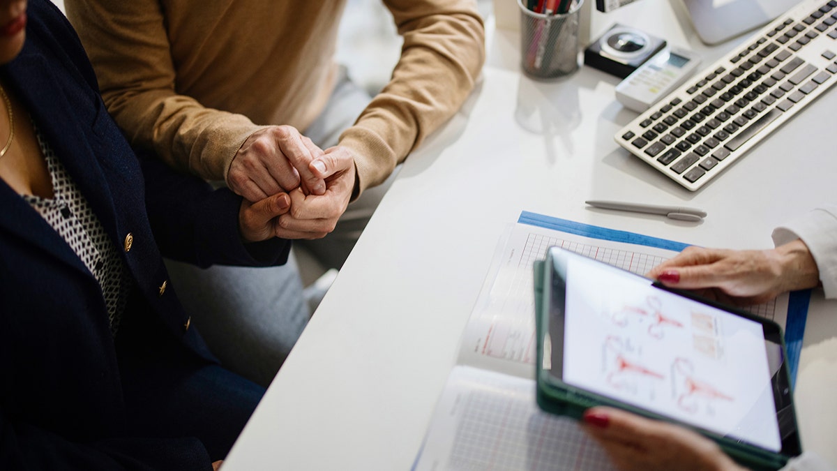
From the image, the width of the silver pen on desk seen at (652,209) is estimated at 1.0 cm.
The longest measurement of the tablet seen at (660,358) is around 25.4 cm.
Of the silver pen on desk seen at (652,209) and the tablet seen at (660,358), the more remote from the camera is the silver pen on desk.
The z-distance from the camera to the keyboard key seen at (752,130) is 101.2 cm.
